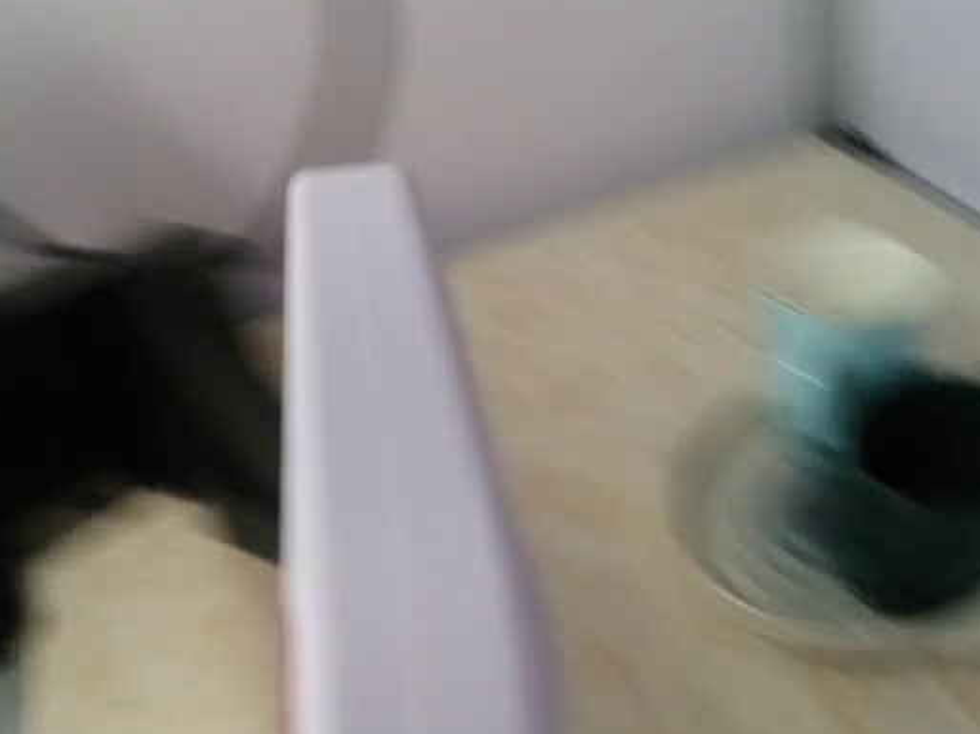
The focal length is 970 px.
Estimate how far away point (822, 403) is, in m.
0.421
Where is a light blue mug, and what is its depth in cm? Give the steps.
Pixel: (853, 298)
Edge pixels: (785, 437), (877, 233)
Size in the image = √((877 − 785)² + (437 − 233)²) = 224 px
True size ≈ 11.5 cm
Depth = focal length × true size / size in the image = 970 × 11.5 / 224 = 49.8 cm
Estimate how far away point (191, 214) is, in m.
0.779
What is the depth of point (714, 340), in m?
0.624
